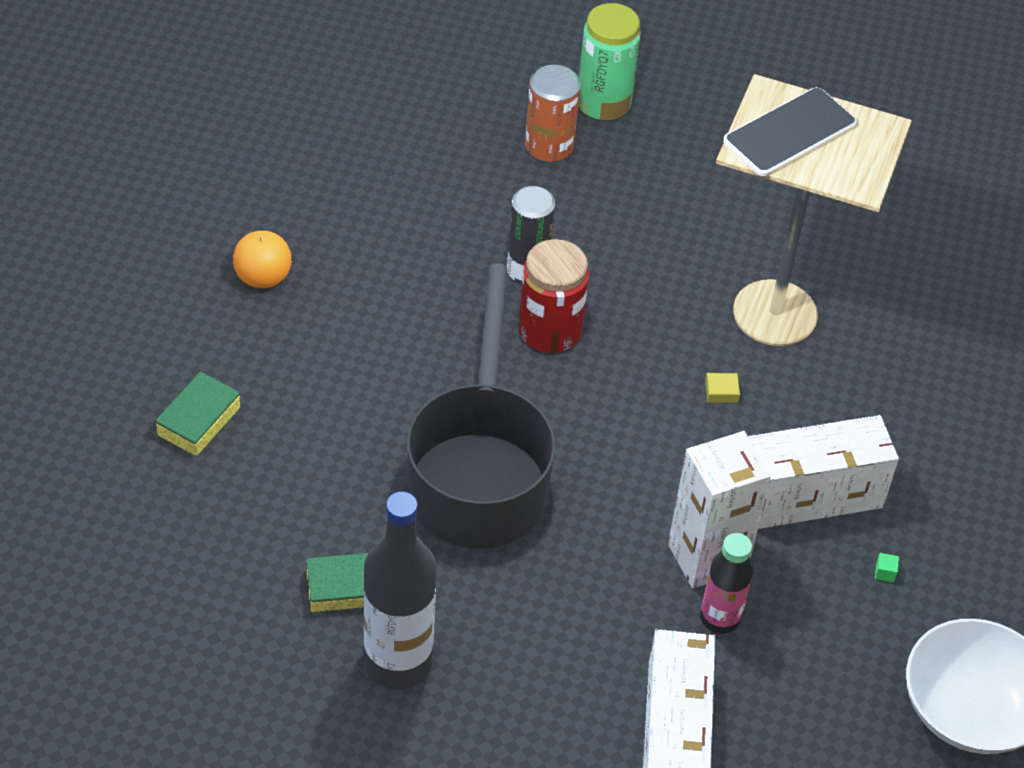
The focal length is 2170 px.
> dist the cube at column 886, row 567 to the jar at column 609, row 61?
2.6 ft
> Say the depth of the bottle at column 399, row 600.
7.4 ft
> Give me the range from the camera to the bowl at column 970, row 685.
8.0 ft
